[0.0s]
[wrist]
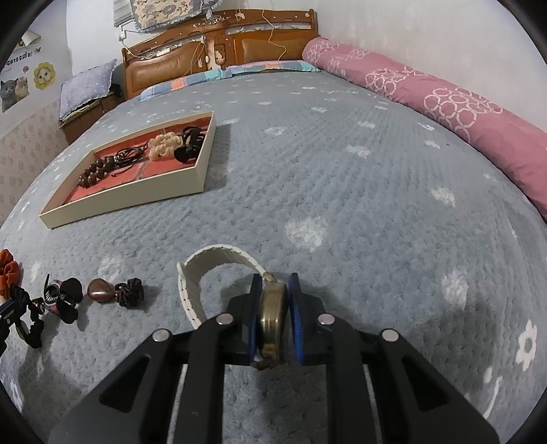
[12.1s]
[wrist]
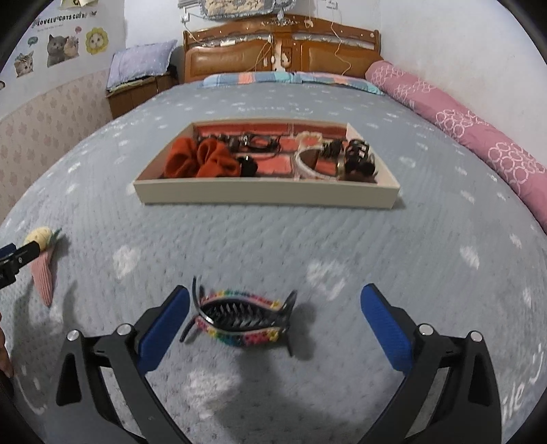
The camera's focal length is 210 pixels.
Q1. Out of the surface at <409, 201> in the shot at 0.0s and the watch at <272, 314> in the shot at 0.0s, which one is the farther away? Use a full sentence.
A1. Out of the surface at <409, 201> in the shot at 0.0s and the watch at <272, 314> in the shot at 0.0s, the one further from the camera is the surface at <409, 201> in the shot at 0.0s.

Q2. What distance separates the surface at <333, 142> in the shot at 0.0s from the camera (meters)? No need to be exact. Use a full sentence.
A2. The surface at <333, 142> in the shot at 0.0s lies at roughly 0.30 m from the camera.

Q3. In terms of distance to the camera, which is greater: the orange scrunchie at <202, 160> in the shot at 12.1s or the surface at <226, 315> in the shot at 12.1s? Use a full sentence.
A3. Between the orange scrunchie at <202, 160> in the shot at 12.1s and the surface at <226, 315> in the shot at 12.1s, the greater distance from the camera belongs to the orange scrunchie at <202, 160> in the shot at 12.1s.

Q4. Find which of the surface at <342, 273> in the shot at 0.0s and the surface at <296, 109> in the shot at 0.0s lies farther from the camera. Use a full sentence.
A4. Between the surface at <342, 273> in the shot at 0.0s and the surface at <296, 109> in the shot at 0.0s, the object deeper in the scene is the surface at <296, 109> in the shot at 0.0s.

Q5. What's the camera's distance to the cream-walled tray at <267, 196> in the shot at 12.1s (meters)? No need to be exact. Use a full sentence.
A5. The range from the camera to the cream-walled tray at <267, 196> in the shot at 12.1s is 0.23 m.

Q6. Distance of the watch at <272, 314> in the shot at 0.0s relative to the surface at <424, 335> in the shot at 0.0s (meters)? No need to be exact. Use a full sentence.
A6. Measured point to point, the surface at <424, 335> in the shot at 0.0s and the watch at <272, 314> in the shot at 0.0s are 0.11 m apart.

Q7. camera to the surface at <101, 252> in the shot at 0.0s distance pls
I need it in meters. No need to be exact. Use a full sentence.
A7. The estimated depth of the surface at <101, 252> in the shot at 0.0s from the camera is 0.18 m.

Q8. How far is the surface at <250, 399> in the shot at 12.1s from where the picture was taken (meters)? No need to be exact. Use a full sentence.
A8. The range from the camera to the surface at <250, 399> in the shot at 12.1s is 0.10 m.

